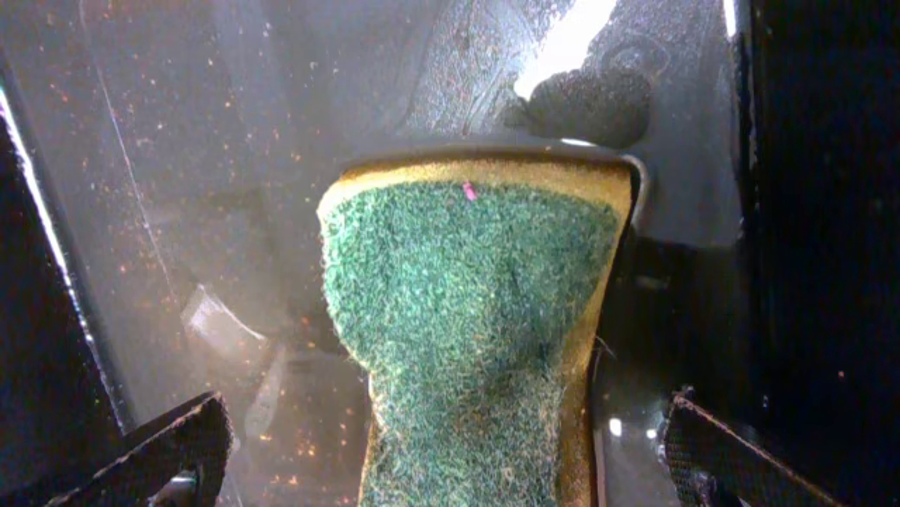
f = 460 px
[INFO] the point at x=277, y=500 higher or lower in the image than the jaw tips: lower
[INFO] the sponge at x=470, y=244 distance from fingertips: 4 centimetres
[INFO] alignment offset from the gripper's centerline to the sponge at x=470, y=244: 1 centimetre to the right and 3 centimetres up
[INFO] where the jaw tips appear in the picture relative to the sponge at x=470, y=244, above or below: below
